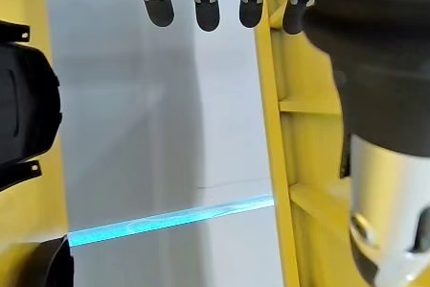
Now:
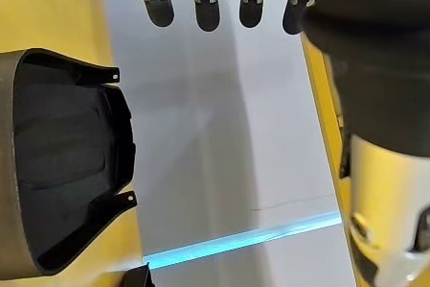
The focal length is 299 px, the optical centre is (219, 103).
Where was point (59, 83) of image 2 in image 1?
out of view
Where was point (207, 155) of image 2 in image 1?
[155, 133]
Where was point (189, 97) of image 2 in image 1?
[140, 71]
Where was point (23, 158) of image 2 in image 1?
out of view
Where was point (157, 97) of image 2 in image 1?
[106, 69]
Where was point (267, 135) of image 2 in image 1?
[218, 116]
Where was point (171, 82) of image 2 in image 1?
[122, 54]
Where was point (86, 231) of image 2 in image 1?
out of view
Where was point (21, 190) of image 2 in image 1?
out of view
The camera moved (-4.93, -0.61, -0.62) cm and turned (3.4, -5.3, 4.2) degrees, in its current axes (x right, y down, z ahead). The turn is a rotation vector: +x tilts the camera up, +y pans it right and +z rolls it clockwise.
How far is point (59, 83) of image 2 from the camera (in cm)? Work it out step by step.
In image 1: out of view, so can't triangulate
Depth ≈ 26.5 cm
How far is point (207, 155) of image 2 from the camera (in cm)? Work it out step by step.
In image 1: (155, 133)
Lens distortion: small
Without the rotation = (155, 133) rotated by (-3.4, 5.3, -4.2) degrees = (186, 154)
Disparity in x = 186 - 207 = -21 px
Pixels from centre = 186 - 219 = -33 px
Depth = (focal length × move right - pixels from centre × move ahead) / disparity = (299 × (-4.93) - (-33) × (-0.62)) / (-21) = (-1474.07 - 20.46) / (-21) = -1494.53 / (-21) = 71.2 cm
